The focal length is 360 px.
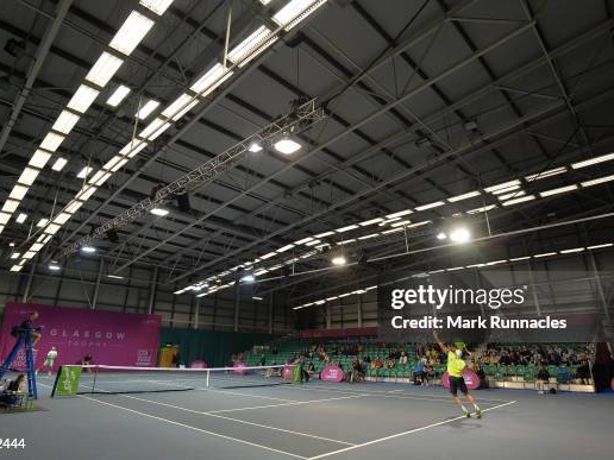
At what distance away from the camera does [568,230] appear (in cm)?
2500

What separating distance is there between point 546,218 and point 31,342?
2622cm

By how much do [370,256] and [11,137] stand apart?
20.9 metres

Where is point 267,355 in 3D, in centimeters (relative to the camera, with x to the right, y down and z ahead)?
(-371, 1178, 3349)

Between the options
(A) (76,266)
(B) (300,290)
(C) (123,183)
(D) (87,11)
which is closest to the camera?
(D) (87,11)

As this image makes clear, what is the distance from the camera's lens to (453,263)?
2993 cm

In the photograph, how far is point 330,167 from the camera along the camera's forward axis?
15847mm

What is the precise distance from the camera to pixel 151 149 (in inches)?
569

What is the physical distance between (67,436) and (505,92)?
14582 mm

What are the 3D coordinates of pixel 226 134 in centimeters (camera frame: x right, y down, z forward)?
(-310, -368, 1386)

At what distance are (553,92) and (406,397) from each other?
11802mm

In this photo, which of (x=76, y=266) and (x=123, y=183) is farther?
(x=76, y=266)

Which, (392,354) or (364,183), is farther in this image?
(392,354)

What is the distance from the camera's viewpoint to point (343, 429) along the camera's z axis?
23.7 ft

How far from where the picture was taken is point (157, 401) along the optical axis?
11.5 metres

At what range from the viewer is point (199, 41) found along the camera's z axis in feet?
32.7

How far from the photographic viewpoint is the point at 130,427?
7308 millimetres

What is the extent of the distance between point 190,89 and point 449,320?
30.1 meters

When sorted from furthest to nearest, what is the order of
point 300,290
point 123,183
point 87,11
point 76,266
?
point 300,290 > point 76,266 > point 123,183 > point 87,11

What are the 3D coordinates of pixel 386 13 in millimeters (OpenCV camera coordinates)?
(2042, -5577, 9192)

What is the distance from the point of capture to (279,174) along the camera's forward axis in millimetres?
15620

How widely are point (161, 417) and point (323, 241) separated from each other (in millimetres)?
16138

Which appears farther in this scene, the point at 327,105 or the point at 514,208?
the point at 514,208
